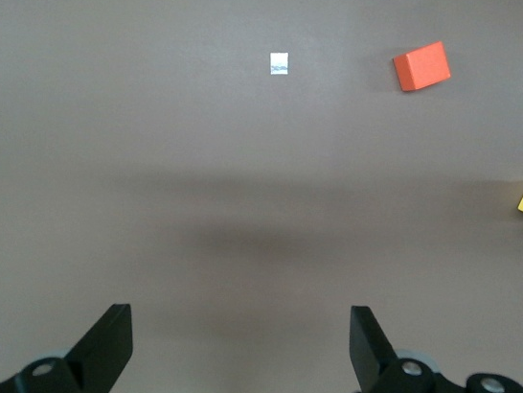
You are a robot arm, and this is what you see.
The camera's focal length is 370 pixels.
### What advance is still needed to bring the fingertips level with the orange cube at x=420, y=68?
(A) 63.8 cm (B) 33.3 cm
B

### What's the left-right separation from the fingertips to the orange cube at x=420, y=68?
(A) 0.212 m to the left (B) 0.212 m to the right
B

